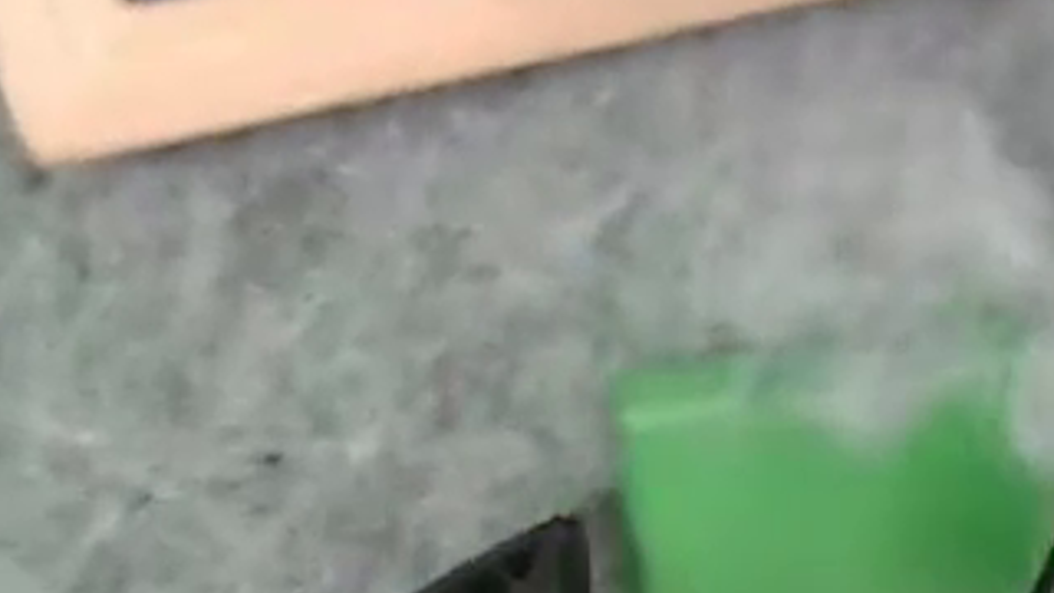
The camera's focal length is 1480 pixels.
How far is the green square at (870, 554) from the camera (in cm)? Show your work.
Real size ≈ 3.6 cm
Endpoints: (633, 571), (1053, 541)
Size in the image = √((1053 - 633)² + (571 - 541)²) = 421 px
Depth = focal length × real size / size in the image = 1480 × 3.6 / 421 = 12.7 cm
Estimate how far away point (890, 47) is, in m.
0.118
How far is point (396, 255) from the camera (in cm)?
11.7
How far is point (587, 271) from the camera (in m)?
0.120
